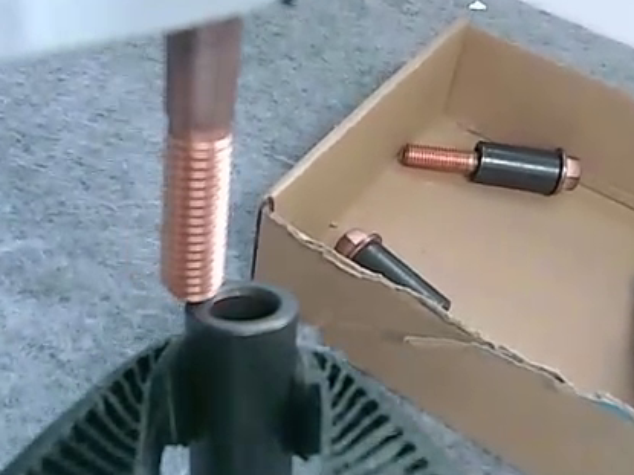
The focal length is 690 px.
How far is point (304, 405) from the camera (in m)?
0.113
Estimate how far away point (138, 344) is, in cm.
22.7
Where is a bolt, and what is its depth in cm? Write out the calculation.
Location: (546, 171)
Opposite edges: (399, 156), (581, 174)
Size in pixels = sqrt((581 - 399)^2 + (174 - 156)^2) = 183 px
Actual size: about 7.7 cm
Depth = focal length * actual size / size in pixels = 690 * 7.7 / 183 = 29.0 cm
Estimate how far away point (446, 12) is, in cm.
41.7
